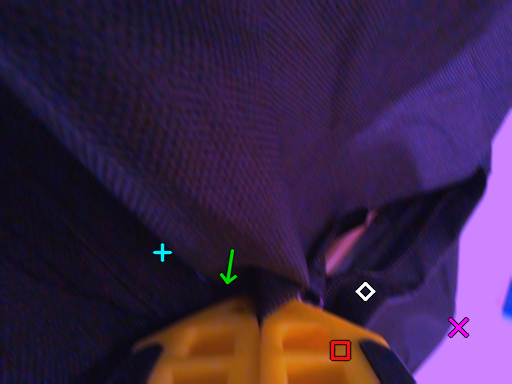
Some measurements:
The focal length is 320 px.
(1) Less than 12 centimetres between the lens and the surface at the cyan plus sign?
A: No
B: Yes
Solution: B
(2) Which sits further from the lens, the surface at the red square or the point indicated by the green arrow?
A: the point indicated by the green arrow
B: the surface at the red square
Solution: A
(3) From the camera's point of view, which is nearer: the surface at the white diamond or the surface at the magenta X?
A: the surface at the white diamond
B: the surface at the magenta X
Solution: A
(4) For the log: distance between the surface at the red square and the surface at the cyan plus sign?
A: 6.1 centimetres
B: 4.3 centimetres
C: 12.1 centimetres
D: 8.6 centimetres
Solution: B
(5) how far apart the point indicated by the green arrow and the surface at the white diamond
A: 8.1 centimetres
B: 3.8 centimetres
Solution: A
